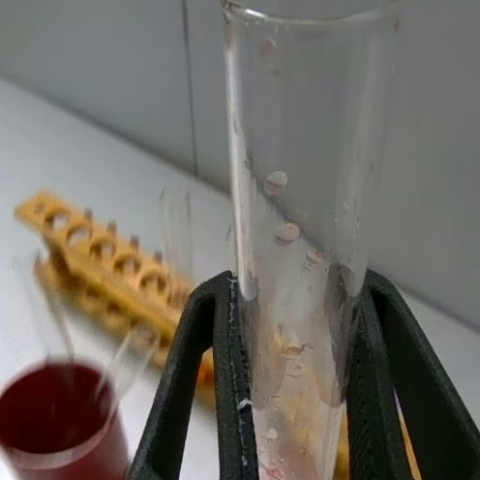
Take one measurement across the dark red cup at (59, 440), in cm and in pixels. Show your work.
Physical size ≈ 7.5 cm
Edges: (14, 472), (113, 404)
Apparent size = √((113 - 14)² + (472 - 404)²) = 120 px
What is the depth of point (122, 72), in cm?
70.5
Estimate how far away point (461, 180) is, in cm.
48.8
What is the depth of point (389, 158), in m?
0.523
